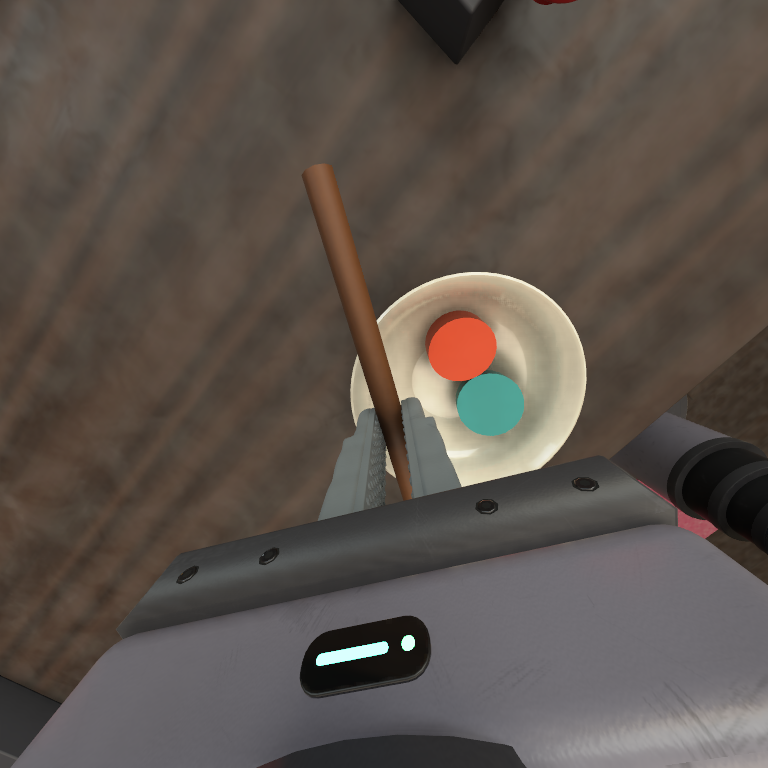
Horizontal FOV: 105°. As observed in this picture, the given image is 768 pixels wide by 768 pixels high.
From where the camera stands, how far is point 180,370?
0.265 m

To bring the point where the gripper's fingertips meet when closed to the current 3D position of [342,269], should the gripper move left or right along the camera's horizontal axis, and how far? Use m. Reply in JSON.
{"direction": "left", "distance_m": 0.027}

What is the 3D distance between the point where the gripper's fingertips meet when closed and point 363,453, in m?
0.060

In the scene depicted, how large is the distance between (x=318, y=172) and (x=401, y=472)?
0.162 m

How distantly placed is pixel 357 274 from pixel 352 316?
2.1 centimetres

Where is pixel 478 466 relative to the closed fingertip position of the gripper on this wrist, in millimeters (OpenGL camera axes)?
(76, -48, -68)

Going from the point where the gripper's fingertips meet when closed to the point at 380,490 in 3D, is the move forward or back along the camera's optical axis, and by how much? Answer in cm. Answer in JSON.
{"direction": "back", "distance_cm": 6.2}

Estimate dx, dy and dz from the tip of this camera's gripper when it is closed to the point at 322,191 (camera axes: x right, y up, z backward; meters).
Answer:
(-0.035, 0.113, 0.047)

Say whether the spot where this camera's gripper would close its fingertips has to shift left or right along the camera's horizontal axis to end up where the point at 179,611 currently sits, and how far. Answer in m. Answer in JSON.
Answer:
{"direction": "left", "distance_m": 0.047}

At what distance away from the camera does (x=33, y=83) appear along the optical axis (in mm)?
209

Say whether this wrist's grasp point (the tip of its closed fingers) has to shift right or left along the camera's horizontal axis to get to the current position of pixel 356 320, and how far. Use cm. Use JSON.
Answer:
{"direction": "left", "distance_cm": 2.0}

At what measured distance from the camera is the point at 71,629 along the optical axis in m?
0.352

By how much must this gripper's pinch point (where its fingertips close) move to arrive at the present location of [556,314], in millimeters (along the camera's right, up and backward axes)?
(111, 70, -14)

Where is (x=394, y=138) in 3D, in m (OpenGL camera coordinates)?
(0.008, 0.182, -0.217)

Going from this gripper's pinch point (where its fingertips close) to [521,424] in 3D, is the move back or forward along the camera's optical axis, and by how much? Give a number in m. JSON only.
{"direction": "forward", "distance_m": 0.069}

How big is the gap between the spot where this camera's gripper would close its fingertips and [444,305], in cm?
10.5

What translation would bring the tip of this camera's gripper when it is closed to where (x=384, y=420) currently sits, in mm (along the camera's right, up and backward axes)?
(-6, 2, 16)

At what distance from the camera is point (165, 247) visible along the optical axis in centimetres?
23.8

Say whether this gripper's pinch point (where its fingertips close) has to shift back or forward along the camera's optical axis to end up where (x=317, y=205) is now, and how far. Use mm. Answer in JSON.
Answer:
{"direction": "back", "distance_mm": 45}
